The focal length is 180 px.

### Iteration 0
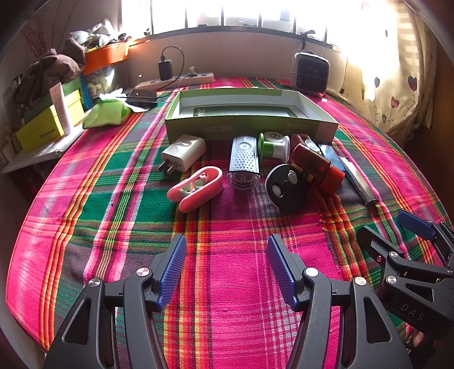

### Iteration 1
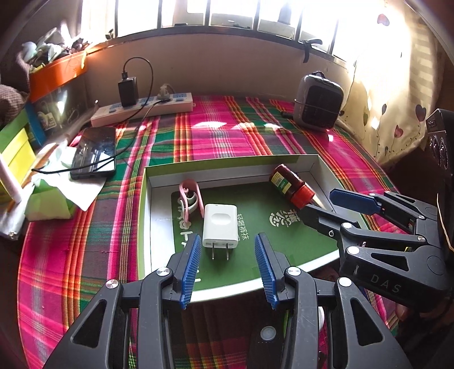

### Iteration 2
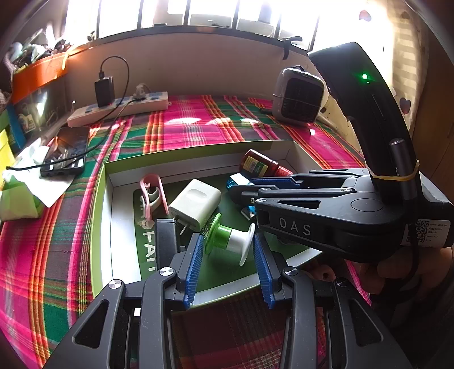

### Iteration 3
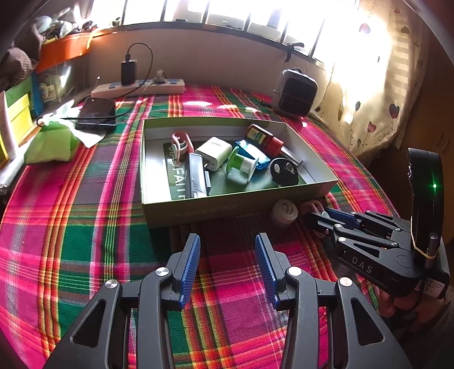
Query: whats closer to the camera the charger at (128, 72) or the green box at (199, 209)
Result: The green box is closer to the camera.
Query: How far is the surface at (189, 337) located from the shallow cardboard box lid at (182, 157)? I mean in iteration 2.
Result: It's about 16.9 cm.
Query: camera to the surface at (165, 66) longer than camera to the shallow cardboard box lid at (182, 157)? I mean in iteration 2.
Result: yes
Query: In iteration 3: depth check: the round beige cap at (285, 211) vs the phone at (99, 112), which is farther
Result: The more distant is the phone.
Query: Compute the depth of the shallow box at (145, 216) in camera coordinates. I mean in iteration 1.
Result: About 16.2 cm from the camera.
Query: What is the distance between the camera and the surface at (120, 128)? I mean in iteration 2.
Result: The depth is 26.5 cm.
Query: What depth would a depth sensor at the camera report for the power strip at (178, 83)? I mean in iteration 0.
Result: Its depth is about 41.2 cm.
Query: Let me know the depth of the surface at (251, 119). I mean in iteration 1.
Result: Roughly 36.2 cm.
